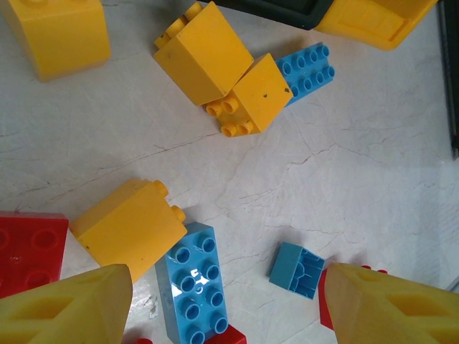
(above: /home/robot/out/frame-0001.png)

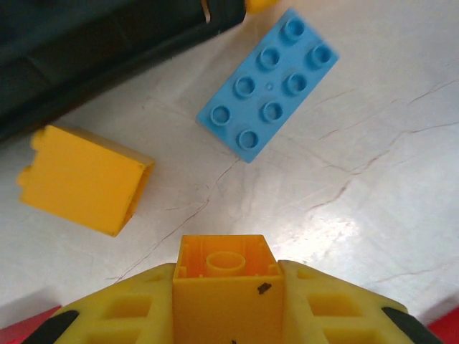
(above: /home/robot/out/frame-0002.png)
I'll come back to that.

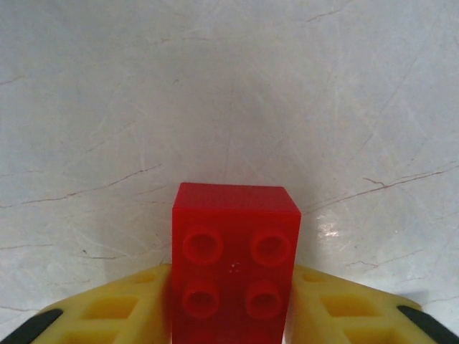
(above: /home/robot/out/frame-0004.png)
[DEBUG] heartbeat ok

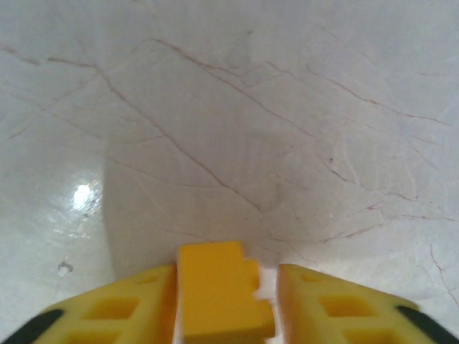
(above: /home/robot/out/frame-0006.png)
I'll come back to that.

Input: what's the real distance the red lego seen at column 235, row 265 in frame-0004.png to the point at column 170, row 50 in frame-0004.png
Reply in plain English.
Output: The 3D distance between the red lego seen at column 235, row 265 in frame-0004.png and the point at column 170, row 50 in frame-0004.png comes to 0.059 m.
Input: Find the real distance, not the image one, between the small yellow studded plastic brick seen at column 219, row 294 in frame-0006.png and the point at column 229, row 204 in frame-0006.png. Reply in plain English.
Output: distance from the small yellow studded plastic brick seen at column 219, row 294 in frame-0006.png to the point at column 229, row 204 in frame-0006.png is roughly 0.026 m
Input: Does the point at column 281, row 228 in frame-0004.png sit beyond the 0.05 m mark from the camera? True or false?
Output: True
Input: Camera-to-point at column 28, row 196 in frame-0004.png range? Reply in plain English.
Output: The estimated depth of the point at column 28, row 196 in frame-0004.png from the camera is 0.085 m.
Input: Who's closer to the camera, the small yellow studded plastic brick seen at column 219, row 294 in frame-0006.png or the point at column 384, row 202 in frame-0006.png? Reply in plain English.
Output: Out of the small yellow studded plastic brick seen at column 219, row 294 in frame-0006.png and the point at column 384, row 202 in frame-0006.png, closest to the camera is the small yellow studded plastic brick seen at column 219, row 294 in frame-0006.png.
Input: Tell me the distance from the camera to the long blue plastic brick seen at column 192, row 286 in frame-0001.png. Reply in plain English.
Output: Looking through the camera, the long blue plastic brick seen at column 192, row 286 in frame-0001.png is about 0.150 m away.
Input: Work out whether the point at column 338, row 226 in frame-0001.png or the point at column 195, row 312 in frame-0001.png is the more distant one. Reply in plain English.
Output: In terms of distance to the camera, between the point at column 338, row 226 in frame-0001.png and the point at column 195, row 312 in frame-0001.png the larger belongs to the point at column 338, row 226 in frame-0001.png.
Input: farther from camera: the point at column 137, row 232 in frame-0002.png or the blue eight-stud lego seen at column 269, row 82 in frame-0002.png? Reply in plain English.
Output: Of the point at column 137, row 232 in frame-0002.png and the blue eight-stud lego seen at column 269, row 82 in frame-0002.png, the camera is farther from the point at column 137, row 232 in frame-0002.png.
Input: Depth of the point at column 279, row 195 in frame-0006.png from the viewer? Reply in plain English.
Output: Measured from the camera, the point at column 279, row 195 in frame-0006.png is 0.087 m away.
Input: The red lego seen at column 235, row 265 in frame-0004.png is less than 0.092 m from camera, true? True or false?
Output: True
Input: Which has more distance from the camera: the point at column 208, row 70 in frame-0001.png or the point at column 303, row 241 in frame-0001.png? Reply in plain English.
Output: Between the point at column 303, row 241 in frame-0001.png and the point at column 208, row 70 in frame-0001.png, the greater distance from the camera belongs to the point at column 303, row 241 in frame-0001.png.
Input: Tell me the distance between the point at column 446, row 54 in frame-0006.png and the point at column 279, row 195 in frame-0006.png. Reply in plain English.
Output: The estimated distance from the point at column 279, row 195 in frame-0006.png to the point at column 446, row 54 in frame-0006.png is 0.060 m.
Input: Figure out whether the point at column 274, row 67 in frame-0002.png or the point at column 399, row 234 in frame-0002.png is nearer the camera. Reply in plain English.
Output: Looking at the point at column 399, row 234 in frame-0002.png and the point at column 274, row 67 in frame-0002.png, the camera sits closer to the point at column 274, row 67 in frame-0002.png.
